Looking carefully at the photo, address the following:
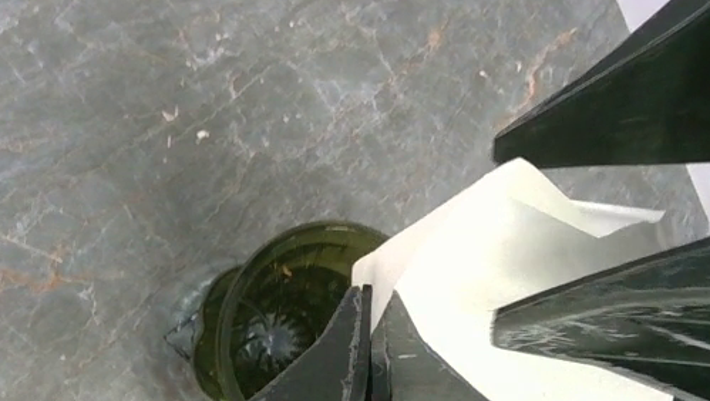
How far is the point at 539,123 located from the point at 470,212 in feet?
0.153

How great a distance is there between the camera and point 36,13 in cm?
39.9

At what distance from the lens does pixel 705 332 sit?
0.438ft

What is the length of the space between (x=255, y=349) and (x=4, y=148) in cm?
19.7

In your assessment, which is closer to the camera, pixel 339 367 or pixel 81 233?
pixel 339 367

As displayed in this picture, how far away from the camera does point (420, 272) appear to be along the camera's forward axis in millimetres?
152

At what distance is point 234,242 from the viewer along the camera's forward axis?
427 millimetres

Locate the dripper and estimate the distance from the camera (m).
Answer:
(283,310), 0.332 m

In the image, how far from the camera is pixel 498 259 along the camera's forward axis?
0.159 m

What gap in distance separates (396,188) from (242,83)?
0.144m

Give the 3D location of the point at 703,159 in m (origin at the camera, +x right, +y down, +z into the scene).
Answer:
(0.110, -0.013, 0.190)

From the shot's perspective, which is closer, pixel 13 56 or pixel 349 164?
pixel 13 56

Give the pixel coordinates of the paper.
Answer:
(480, 268)

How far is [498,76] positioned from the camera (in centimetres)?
57.2

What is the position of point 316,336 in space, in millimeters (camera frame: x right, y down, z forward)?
(-21, 76, 342)

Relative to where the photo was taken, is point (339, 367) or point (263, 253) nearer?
point (339, 367)

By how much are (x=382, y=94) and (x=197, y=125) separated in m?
0.156

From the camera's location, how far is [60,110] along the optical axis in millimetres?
394

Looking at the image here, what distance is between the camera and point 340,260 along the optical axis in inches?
11.78
